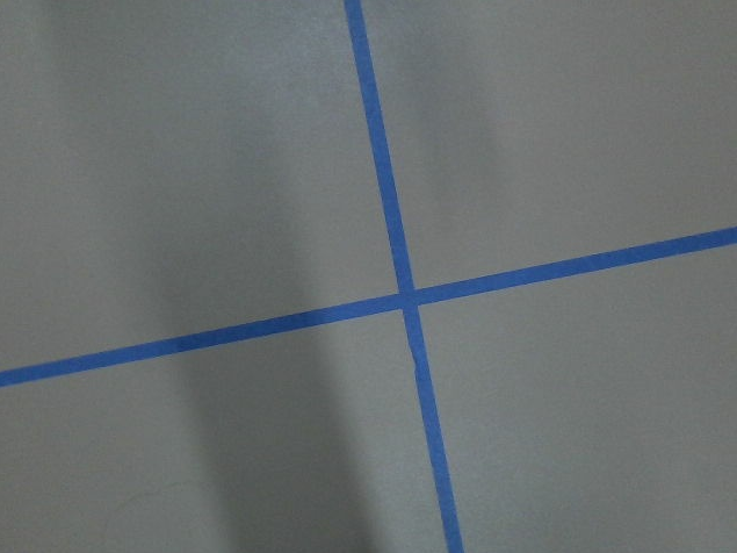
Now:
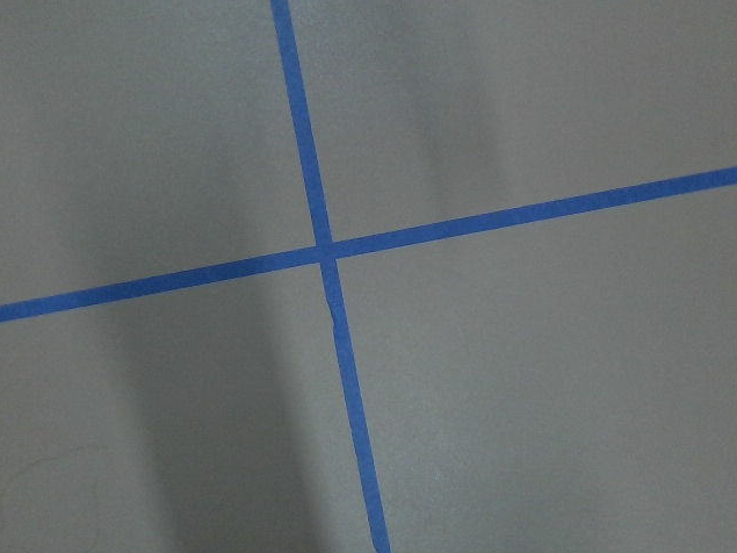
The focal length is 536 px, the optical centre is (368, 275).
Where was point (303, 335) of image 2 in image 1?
[386, 377]
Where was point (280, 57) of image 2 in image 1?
[365, 117]
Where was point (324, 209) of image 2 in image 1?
[406, 259]
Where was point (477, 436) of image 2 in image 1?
[554, 474]
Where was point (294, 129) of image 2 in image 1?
[378, 184]
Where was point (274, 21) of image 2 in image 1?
[359, 83]
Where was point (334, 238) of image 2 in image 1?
[417, 286]
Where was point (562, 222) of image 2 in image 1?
[636, 269]
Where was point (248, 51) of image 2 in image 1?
[335, 112]
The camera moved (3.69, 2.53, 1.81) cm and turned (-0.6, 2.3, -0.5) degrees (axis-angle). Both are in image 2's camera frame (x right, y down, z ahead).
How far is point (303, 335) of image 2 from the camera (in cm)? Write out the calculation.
In image 1: (386, 377)
Lens distortion: small
Without the rotation = (386, 377) rotated by (0.6, -2.3, 0.5) degrees = (364, 371)
Parallax in x = 364 - 303 = 61 px
Pixels from centre = 364 - 368 = -4 px
Depth = (focal length * move right - pixels from centre * move ahead) / parallax = (536 * 3.69 - (-4) * 1.81) / 61 = (1977.84 - (-7.24)) / 61 = 1985.08 / 61 = 32.5 cm
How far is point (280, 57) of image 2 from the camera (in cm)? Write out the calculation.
In image 1: (365, 117)
Lens distortion: small
Without the rotation = (365, 117) rotated by (0.6, -2.3, 0.5) degrees = (345, 111)
Parallax in x = 345 - 280 = 65 px
Pixels from centre = 345 - 368 = -23 px
Depth = (focal length * move right - pixels from centre * move ahead) / parallax = (536 * 3.69 - (-23) * 1.81) / 65 = (1977.84 - (-41.63)) / 65 = 2019.47 / 65 = 31.1 cm
